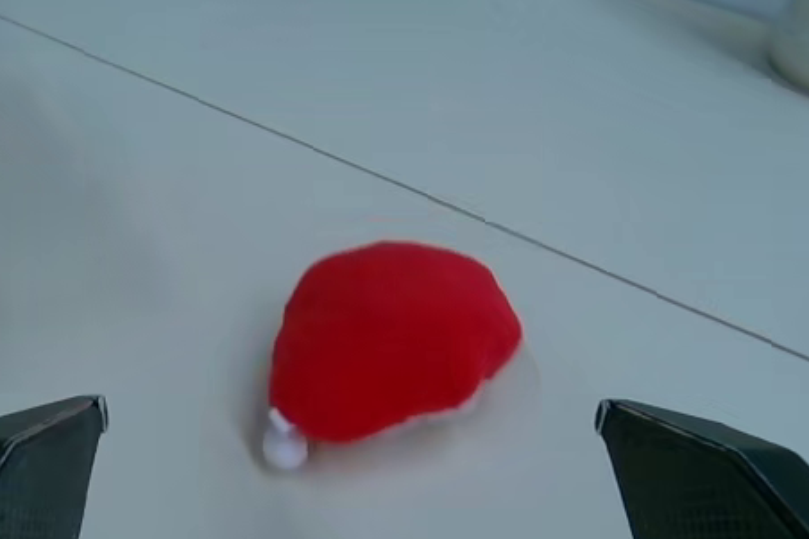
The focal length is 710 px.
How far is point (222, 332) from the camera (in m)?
0.23
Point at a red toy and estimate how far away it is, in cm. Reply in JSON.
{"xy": [389, 339], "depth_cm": 17.4}
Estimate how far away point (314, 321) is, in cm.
17.8
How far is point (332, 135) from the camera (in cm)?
32.6
